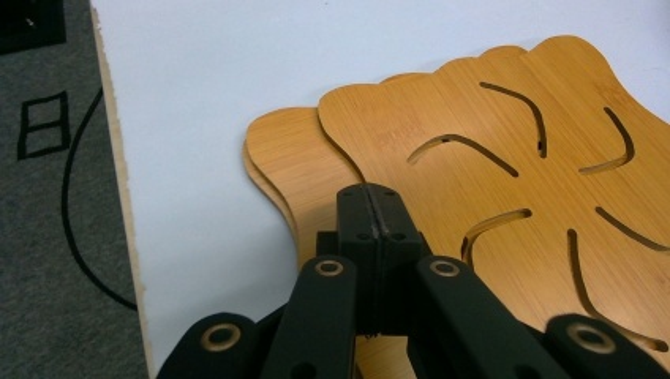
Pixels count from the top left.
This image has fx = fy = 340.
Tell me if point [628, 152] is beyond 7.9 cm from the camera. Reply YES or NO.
YES
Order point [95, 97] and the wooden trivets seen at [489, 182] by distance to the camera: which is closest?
The closer one is the wooden trivets seen at [489, 182].
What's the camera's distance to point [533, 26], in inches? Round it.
Around 7 in.
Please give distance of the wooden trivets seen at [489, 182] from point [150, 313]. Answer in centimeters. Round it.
Around 12 cm, point to point.
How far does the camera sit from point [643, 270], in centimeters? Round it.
11 cm.
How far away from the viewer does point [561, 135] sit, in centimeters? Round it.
Close to 14 cm.
